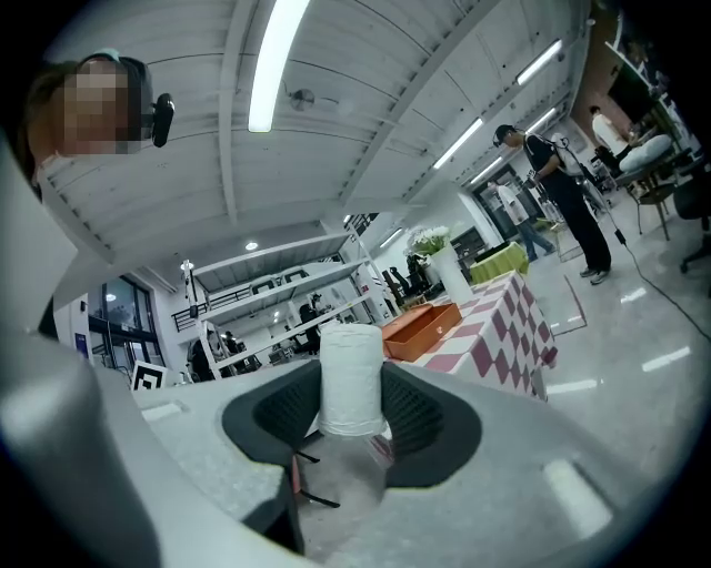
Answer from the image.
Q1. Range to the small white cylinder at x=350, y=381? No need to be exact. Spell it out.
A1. Nine centimetres.

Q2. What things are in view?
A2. Gripper, table, flowers, shelves, people, ceiling lights.

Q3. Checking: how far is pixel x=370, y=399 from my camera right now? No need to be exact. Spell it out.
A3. Nine centimetres.

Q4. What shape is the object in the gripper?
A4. It is roughly a cylinder.

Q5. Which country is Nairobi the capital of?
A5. Nairobi is the capital of Kenya.

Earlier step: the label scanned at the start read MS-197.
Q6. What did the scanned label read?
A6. The scanned label read MS-197.

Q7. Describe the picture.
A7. A fisheye view of a large indoor workspace shows a gripper in the foreground, a table with a checkered cloth, shelving and several people.

